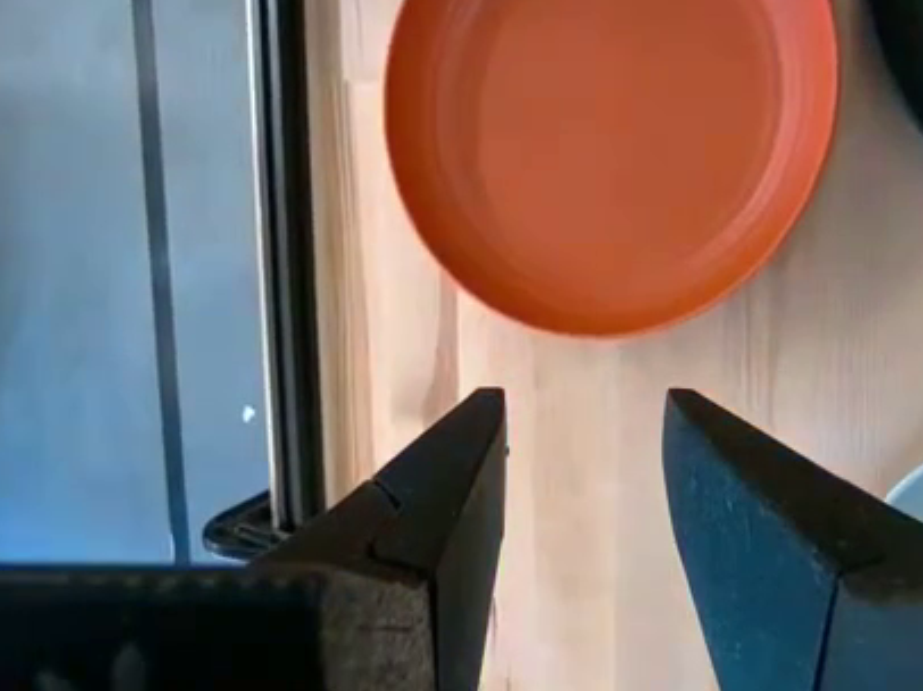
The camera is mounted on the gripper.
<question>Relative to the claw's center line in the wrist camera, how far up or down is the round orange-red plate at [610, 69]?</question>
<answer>3.9 cm up</answer>
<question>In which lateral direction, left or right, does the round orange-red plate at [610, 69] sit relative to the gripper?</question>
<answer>Right</answer>
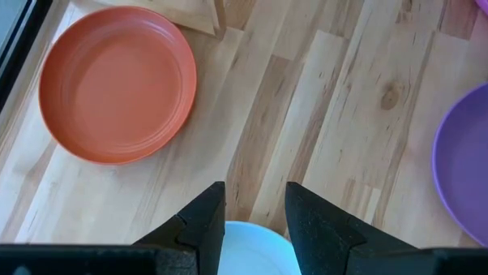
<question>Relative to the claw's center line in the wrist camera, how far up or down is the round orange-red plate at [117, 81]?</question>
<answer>2.1 cm up</answer>
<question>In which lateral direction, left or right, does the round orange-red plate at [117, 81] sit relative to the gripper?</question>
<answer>Left</answer>
